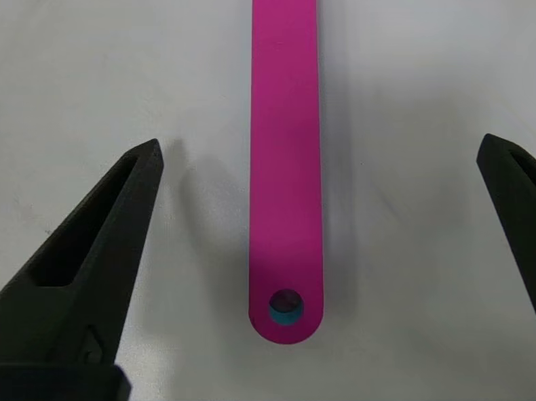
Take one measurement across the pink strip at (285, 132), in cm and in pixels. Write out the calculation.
Actual size ≈ 2.0 cm
Opposite edges: (251, 132), (319, 132)
Apparent size = 319 − 251 = 68 px
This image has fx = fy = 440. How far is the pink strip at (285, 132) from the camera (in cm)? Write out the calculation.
Depth = focal length × actual size / apparent size = 440 × 2.0 / 68 = 12.9 cm
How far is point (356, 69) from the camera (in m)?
0.148
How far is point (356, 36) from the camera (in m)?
0.151
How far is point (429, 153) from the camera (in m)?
0.141
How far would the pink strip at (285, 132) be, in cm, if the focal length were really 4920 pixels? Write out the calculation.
Depth = focal length × actual size / apparent size = 4920 × 2.0 / 68 = 144.7 cm
